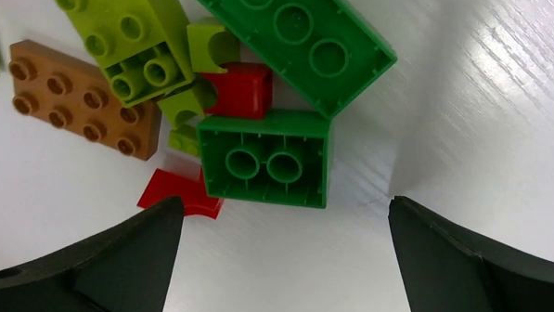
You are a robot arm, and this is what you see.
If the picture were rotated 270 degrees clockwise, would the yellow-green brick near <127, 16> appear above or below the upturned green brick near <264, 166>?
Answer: Below
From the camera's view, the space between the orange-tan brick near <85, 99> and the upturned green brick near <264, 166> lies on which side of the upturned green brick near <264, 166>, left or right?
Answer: Left
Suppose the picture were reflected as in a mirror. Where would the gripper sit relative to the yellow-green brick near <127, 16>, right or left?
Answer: Left
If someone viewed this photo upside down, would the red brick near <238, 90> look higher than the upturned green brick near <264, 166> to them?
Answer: No
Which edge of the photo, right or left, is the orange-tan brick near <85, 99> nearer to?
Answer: Left
